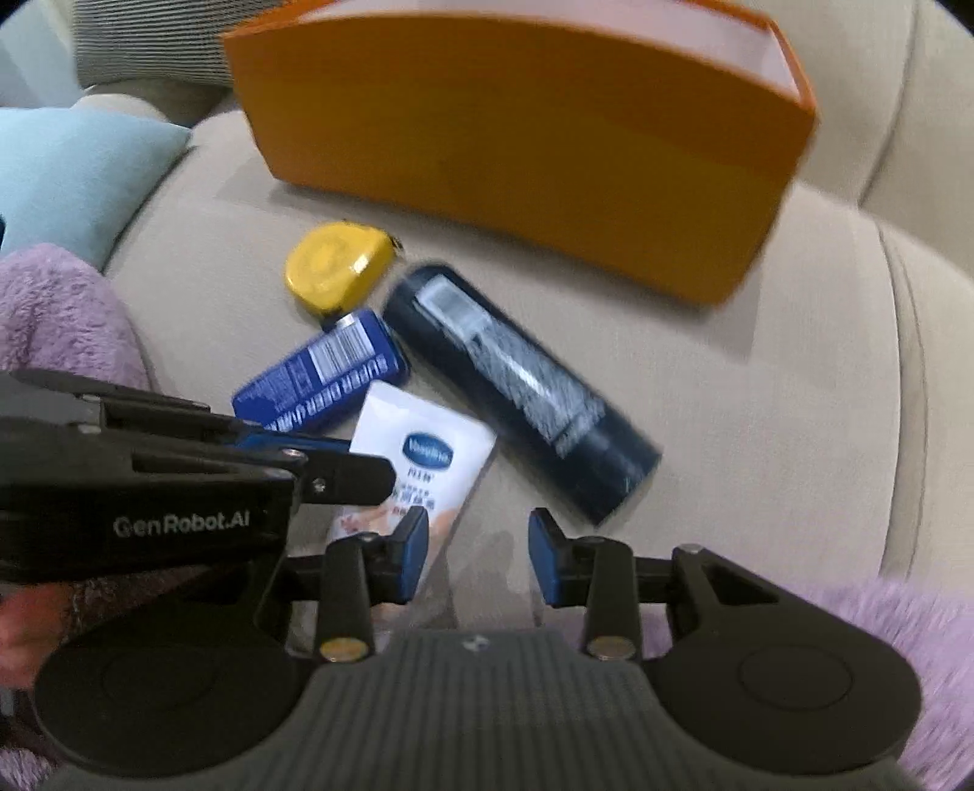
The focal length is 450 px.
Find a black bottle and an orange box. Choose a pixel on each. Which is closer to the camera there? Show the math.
Black bottle: at (539, 407), depth ≈ 15.9 cm
Orange box: at (624, 135), depth ≈ 13.8 cm
Depths: 13.8 < 15.9
Closer: orange box
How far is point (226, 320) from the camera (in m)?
0.222
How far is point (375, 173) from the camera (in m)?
0.214
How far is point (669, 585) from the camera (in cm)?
8.4
